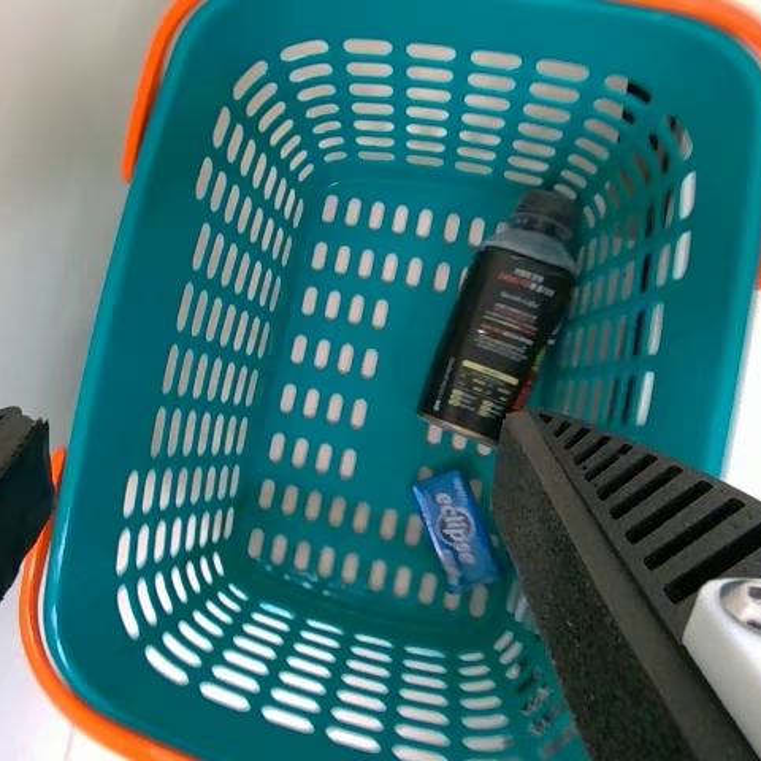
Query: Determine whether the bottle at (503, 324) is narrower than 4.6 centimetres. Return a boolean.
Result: False
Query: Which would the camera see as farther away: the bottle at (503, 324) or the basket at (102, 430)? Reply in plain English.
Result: The bottle, by depth.
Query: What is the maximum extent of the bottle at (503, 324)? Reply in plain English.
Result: Somewhere around 16.4 centimetres.
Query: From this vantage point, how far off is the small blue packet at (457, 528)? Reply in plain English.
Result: 41.3 centimetres or so.
